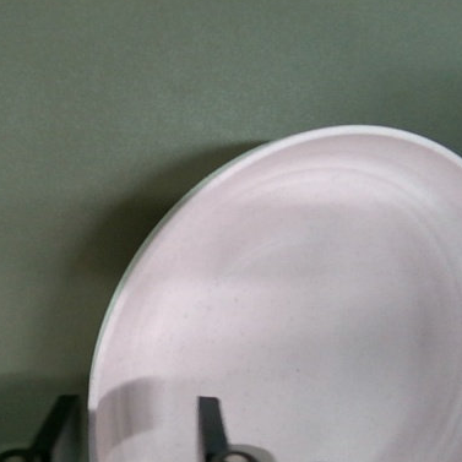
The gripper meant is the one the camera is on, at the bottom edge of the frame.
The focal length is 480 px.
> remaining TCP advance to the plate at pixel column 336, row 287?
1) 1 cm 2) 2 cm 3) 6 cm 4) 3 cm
4
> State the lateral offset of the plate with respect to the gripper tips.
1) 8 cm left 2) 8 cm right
2
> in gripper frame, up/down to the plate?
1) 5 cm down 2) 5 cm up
2
